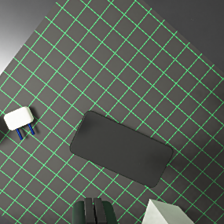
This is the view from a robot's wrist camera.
Can you tell if the plug located at column 19, row 119 is closer to the camera than the phone located at column 120, row 149? True or false?

True.

Give the depth of the spot at column 62, row 165 relative to the camera.

The camera is 32.8 centimeters from the spot at column 62, row 165.

What's the distance from my viewpoint to the spot at column 146, row 145?

It's roughly 33.9 centimeters from the lens.

Which of the spot at column 38, row 14 or the spot at column 186, row 211 is the shorter distance from the camera?

The spot at column 38, row 14 is closer.

